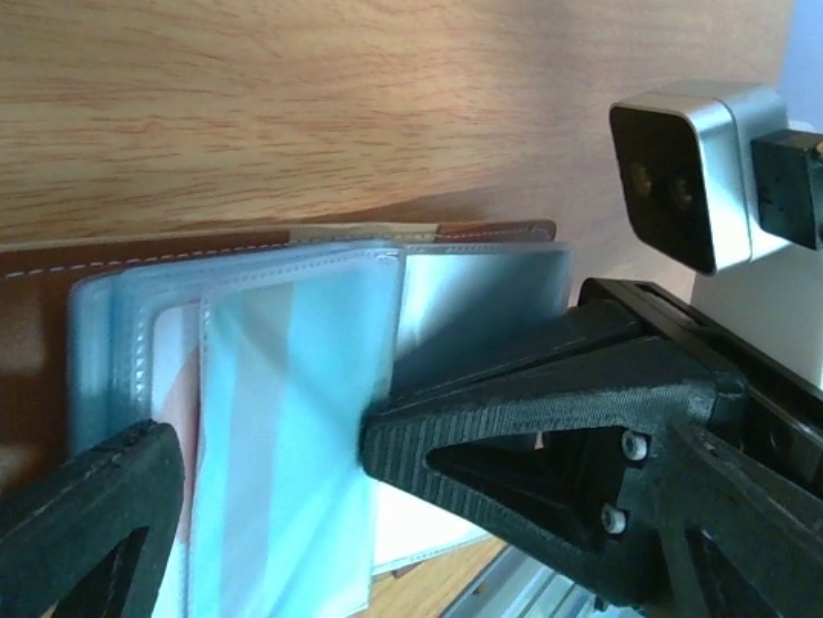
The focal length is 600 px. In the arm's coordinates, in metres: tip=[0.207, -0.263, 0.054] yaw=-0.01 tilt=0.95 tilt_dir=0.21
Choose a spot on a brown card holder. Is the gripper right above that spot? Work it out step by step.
Brown card holder: pixel (14, 289)
Spot straight below the gripper: (266, 388)
Offset right in the image ≈ -0.035 m
Offset up in the image ≈ 0.028 m
Image right, in the arm's axes = (cos(yaw), sin(yaw)) = (cos(-0.01), sin(-0.01)) = (1.000, -0.010)
Image up, in the arm's axes = (-sin(yaw), cos(yaw)) = (0.010, 1.000)
Move = offset right · image right + offset up · image up = -0.035 · (1.000, -0.010) + 0.028 · (0.010, 1.000) = (-0.035, 0.028) m
New position = tip + move = (0.207, -0.263) + (-0.035, 0.028) = (0.172, -0.235) m
Length of the move = √((-0.035)² + 0.028²) = 0.045 m
Lined up (within 0.02 m)? 0.045 ≥ 0.02, so no
